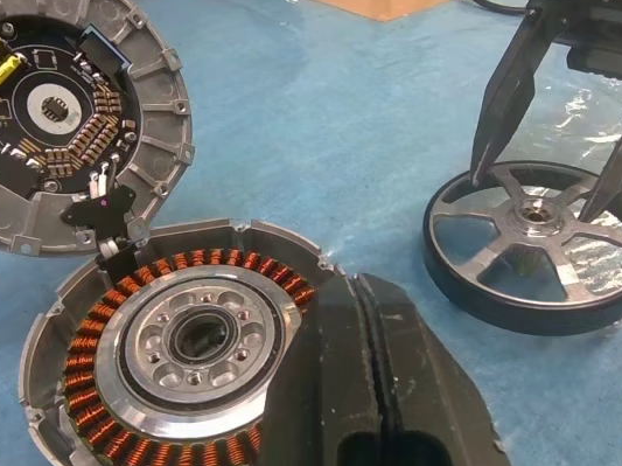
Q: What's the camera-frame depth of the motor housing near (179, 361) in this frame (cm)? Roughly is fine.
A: roughly 13 cm
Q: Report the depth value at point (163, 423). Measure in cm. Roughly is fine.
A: roughly 12 cm
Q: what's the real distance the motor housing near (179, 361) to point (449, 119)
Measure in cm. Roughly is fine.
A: roughly 23 cm
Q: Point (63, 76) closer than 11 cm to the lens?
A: no
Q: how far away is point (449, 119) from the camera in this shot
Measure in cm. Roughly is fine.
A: roughly 29 cm
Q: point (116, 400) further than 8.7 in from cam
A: no
